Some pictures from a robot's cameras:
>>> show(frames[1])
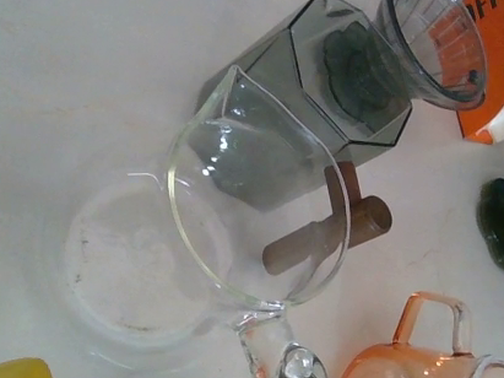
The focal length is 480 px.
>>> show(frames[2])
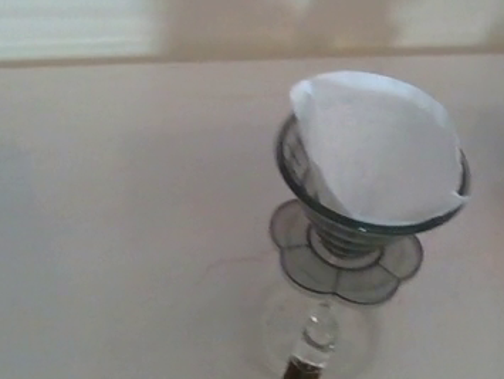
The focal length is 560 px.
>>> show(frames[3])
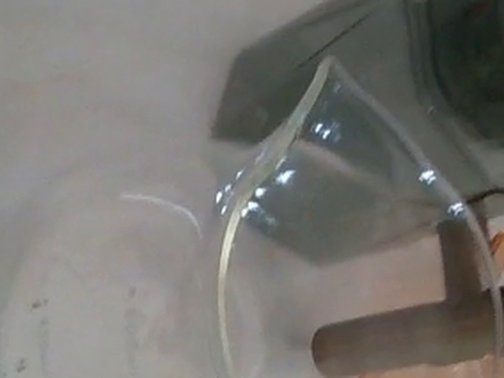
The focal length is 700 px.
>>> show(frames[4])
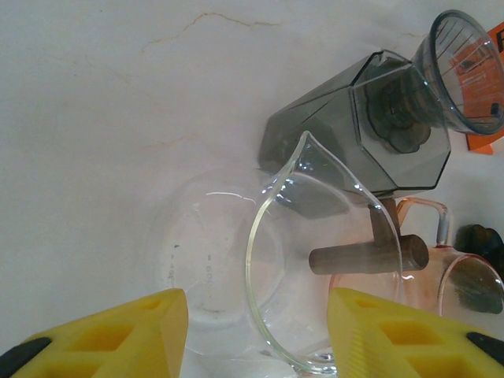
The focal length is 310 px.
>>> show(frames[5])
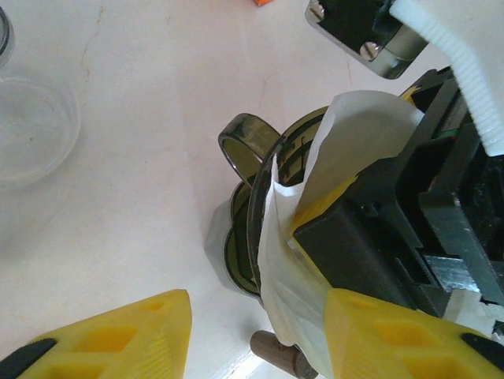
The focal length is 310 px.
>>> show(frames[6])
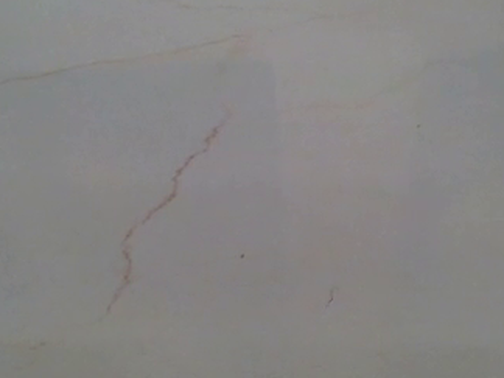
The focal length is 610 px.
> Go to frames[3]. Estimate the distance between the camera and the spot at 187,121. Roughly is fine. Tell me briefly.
251 millimeters, roughly.
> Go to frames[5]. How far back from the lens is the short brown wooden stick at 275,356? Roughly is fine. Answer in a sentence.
I'd say 213 millimeters.
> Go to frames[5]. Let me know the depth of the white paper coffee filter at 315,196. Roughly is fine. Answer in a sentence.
I'd estimate 128 millimeters.
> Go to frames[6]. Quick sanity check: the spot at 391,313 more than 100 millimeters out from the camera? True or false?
True
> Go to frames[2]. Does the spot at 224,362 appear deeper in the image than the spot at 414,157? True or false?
True
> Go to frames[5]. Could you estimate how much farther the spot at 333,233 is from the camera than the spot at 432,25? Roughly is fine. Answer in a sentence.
The gap is 41 millimeters.
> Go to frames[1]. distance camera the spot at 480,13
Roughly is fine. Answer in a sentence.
It's about 436 millimeters away.
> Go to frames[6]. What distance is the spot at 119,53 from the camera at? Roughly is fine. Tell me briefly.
Roughly 302 millimeters.
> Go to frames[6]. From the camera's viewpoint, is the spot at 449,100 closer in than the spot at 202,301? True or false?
False
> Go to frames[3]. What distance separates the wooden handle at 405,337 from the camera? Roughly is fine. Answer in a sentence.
Its depth is about 213 millimeters.
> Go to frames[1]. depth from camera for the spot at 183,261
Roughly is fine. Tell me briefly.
Approximately 263 millimeters.
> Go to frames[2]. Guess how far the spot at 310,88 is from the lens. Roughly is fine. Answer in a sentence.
That's 306 millimeters.
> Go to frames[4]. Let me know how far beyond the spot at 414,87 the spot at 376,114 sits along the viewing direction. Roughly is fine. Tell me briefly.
47 millimeters farther.
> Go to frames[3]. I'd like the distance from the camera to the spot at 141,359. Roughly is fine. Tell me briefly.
About 222 millimeters from the camera.
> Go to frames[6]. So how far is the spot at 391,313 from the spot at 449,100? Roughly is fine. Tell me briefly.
Roughly 107 millimeters in a straight line.
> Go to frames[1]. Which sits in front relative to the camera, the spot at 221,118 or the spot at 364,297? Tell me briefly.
Looks like the spot at 221,118.
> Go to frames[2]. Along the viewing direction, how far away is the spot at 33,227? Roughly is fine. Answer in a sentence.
It's about 479 millimeters away.
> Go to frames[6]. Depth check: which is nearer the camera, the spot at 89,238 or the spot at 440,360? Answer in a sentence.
It's the spot at 440,360.
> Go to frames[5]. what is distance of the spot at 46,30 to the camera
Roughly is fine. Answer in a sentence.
The depth is 268 millimeters.
